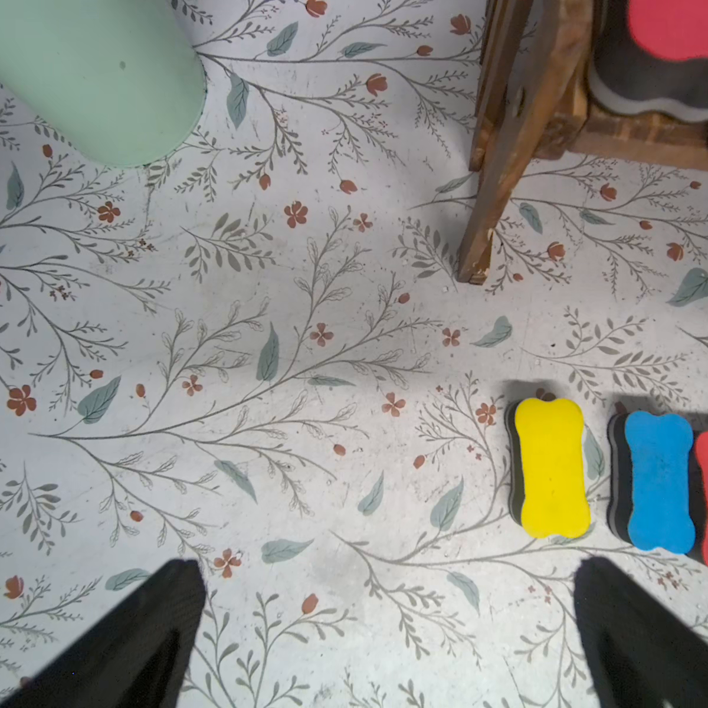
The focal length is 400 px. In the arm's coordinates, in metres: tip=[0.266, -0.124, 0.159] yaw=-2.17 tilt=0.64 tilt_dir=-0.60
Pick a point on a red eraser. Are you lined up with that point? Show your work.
Red eraser: at (707, 27)
Spot straight below the gripper: (383, 487)
Gap right in the picture ≈ 0.076 m
Gap up in the picture ≈ 0.119 m
Picture right, in the arm's axes = (cos(yaw), sin(yaw)) = (cos(-2.17), sin(-2.17)) = (-0.564, -0.826)
Picture up, in the arm's axes = (-sin(yaw), cos(yaw)) = (0.826, -0.564)
Move = gap right × picture right + gap up × picture up = 0.076 × (-0.564, -0.826) + 0.119 × (0.826, -0.564) = (0.055, -0.130) m
Goal = tip + move = (0.266, -0.124) + (0.055, -0.130) = (0.321, -0.254) m
Distance to move = √(0.055² + (-0.130)²) = 0.141 m
Lined up (within 0.02 m)? 0.141 ≥ 0.02, so no
